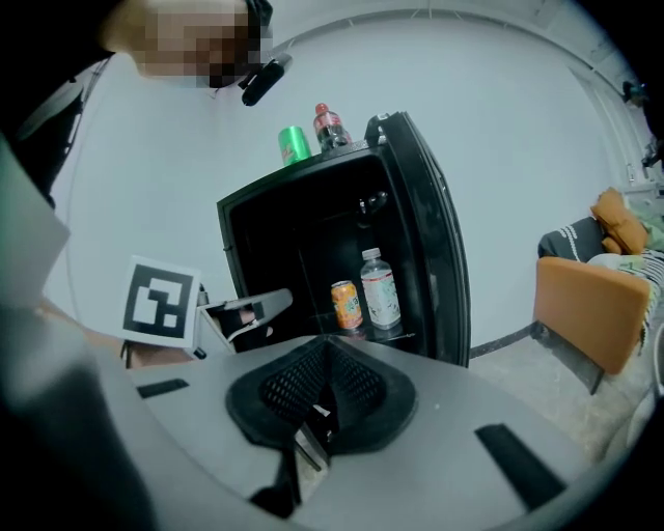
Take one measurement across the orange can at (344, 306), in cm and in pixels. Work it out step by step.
Real span: about 6.2 cm
Edges: (334, 309), (360, 303)
Apparent span = sqrt((360 - 334)^2 + (309 - 303)^2) = 27 px
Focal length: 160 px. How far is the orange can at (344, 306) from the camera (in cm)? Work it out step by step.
Distance = focal length * real span / apparent span = 160 * 6.2 / 27 = 36.7 cm
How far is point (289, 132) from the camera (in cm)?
26.6
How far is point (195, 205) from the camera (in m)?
0.743
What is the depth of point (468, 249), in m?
0.614
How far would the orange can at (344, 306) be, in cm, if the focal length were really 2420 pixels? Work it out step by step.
Distance = focal length * real span / apparent span = 2420 * 6.2 / 27 = 555.7 cm
